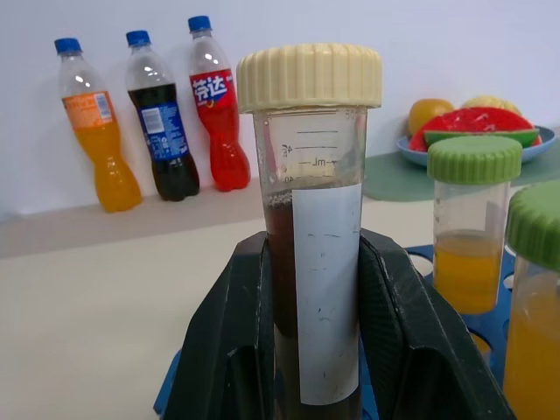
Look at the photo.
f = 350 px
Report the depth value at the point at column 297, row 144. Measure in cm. 7.7 cm.
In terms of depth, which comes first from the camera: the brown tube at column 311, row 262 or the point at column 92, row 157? The brown tube at column 311, row 262.
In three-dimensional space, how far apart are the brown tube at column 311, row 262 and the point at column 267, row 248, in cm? 1.3 cm.
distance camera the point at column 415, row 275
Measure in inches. 2.8 in.
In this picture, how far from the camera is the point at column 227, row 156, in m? 0.536 m.
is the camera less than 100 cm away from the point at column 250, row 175 Yes.
